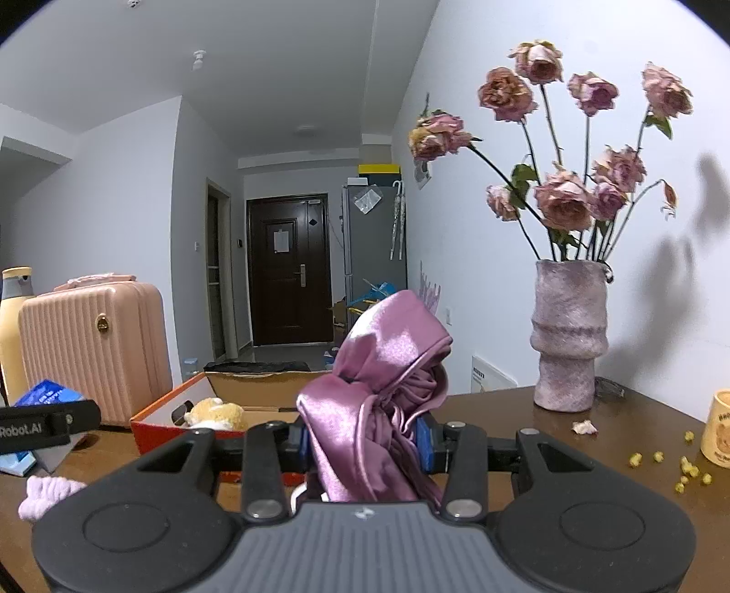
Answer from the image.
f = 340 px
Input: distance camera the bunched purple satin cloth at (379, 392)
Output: 0.1 metres
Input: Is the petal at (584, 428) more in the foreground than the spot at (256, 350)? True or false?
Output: True
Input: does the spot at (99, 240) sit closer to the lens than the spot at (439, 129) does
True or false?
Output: False
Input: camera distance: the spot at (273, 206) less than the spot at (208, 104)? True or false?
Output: False
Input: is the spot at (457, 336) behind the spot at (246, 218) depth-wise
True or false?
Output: False
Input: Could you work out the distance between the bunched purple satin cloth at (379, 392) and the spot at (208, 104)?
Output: 3.5 metres
